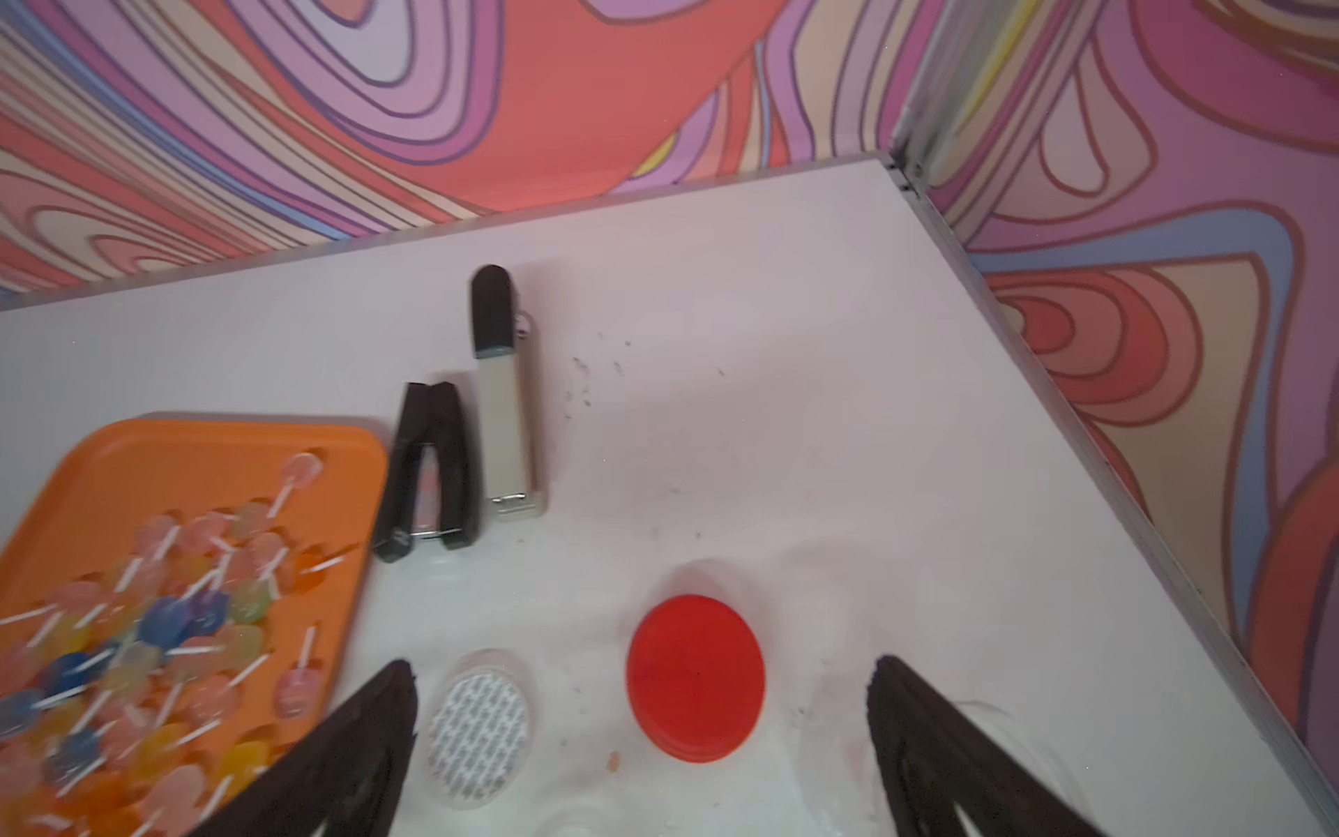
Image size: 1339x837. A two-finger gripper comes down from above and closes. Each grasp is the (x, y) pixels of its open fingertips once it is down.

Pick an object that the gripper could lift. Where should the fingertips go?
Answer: [[651, 591], [740, 774]]

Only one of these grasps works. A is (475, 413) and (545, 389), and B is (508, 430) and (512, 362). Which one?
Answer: A

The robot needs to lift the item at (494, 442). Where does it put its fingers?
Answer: [[473, 400], [547, 389]]

